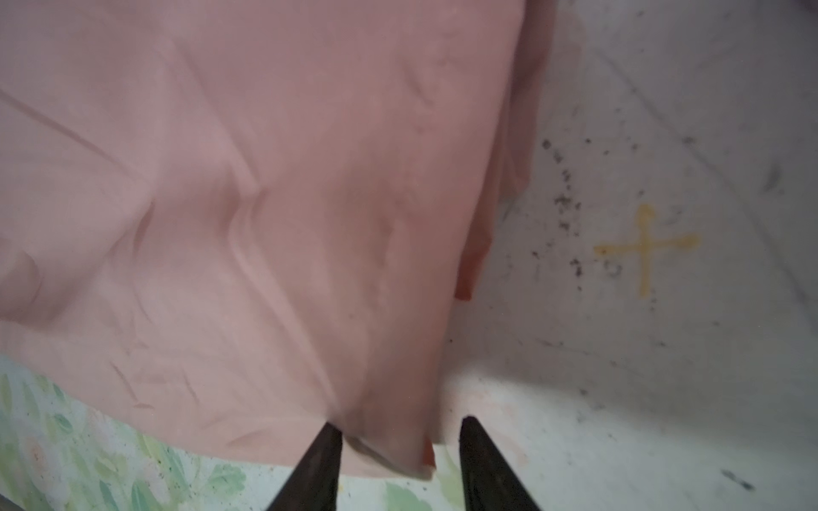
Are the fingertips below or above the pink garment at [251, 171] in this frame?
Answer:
below
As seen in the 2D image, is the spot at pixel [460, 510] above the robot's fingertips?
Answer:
no
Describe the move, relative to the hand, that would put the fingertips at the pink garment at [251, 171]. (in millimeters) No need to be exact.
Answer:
55 left / 70 up / 52 forward
